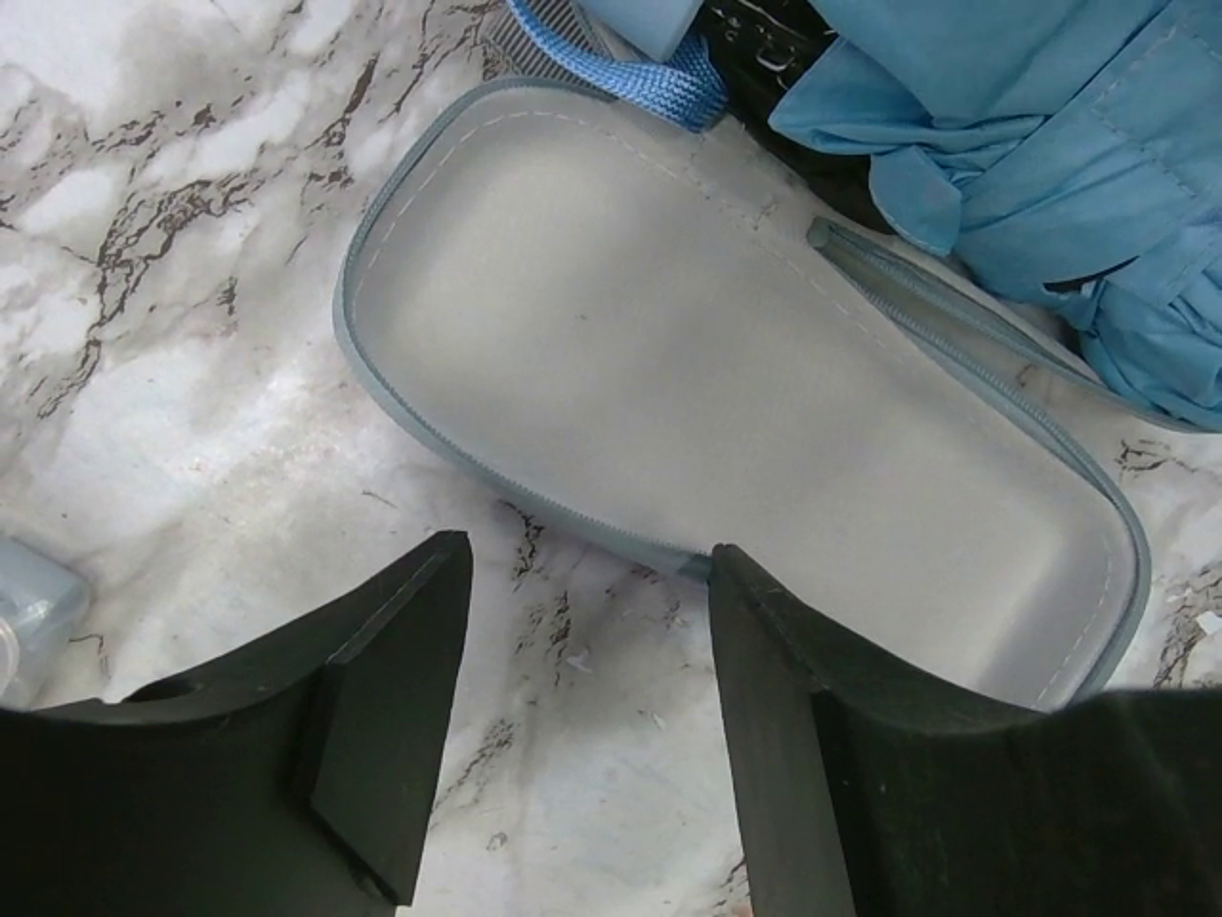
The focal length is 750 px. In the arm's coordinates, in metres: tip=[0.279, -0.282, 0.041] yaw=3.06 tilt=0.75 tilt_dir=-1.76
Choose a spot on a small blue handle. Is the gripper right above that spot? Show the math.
Small blue handle: pixel (680, 90)
Where the gripper would land: (579, 539)
Gap right in the image ≈ 0.018 m
Gap up in the image ≈ 0.087 m
Image right, in the arm's axes = (cos(yaw), sin(yaw)) = (cos(3.06), sin(3.06)) = (-0.997, 0.082)
Image up, in the arm's axes = (-sin(yaw), cos(yaw)) = (-0.082, -0.997)
Move = gap right × image right + gap up × image up = 0.018 × (-0.997, 0.082) + 0.087 × (-0.082, -0.997) = (-0.025, -0.085) m
New position = tip + move = (0.279, -0.282) + (-0.025, -0.085) = (0.254, -0.367) m
Distance to move = √((-0.025)² + (-0.085)²) = 0.089 m
Lined up (within 0.02 m)? 0.089 ≥ 0.02, so no
